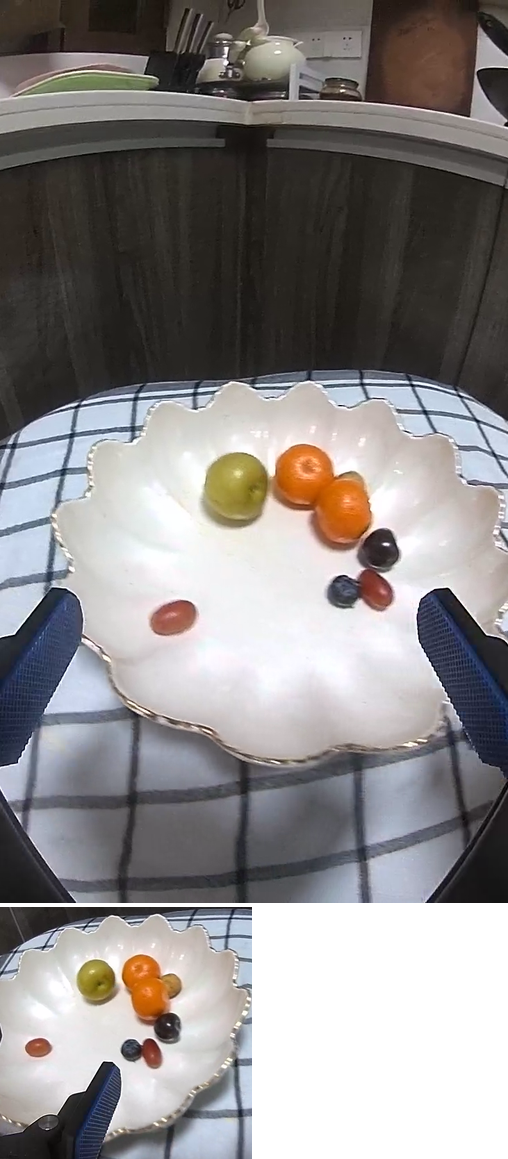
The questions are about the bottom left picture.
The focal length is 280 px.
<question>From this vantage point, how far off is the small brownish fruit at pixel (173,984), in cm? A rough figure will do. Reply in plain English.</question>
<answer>I'd estimate 31 cm.</answer>
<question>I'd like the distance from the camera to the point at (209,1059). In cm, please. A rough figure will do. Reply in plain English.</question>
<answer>I'd say 24 cm.</answer>
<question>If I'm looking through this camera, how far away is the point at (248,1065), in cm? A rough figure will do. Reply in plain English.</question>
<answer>It's about 25 cm away.</answer>
